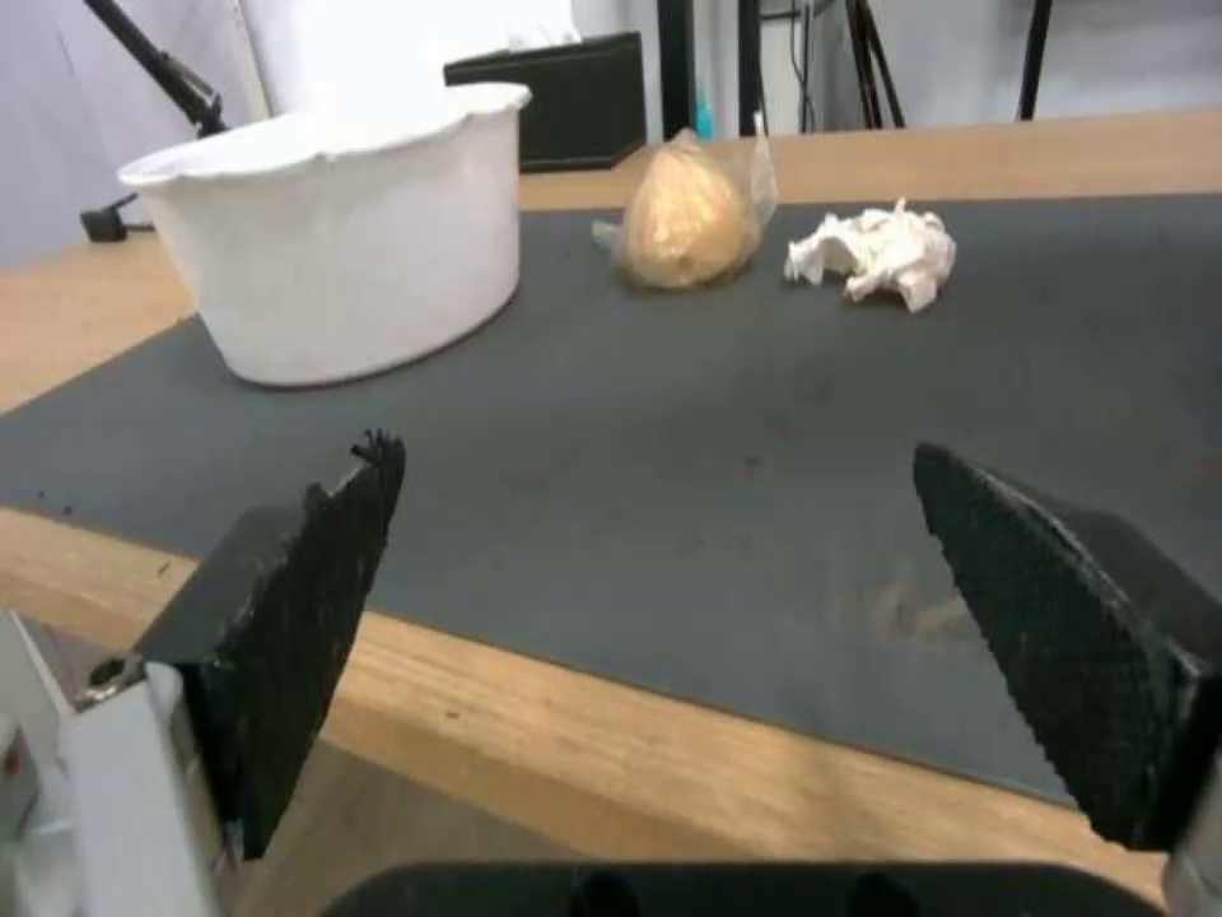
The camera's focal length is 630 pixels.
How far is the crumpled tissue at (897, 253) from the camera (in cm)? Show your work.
Actual size ~ 8.0 cm
Opposite edges: (805, 236), (954, 264)
Size in pixels = sqrt((954 - 805)**2 + (264 - 236)**2) = 152 px
Distance from the camera = focal length * actual size / size in pixels = 630 * 8.0 / 152 = 33.2 cm
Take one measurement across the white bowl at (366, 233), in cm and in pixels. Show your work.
Actual size ~ 18.8 cm
Opposite edges: (182, 280), (517, 196)
Size in pixels = sqrt((517 - 182)**2 + (280 - 196)**2) = 345 px
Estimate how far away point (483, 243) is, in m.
0.364
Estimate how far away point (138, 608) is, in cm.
24.5
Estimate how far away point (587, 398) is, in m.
0.313
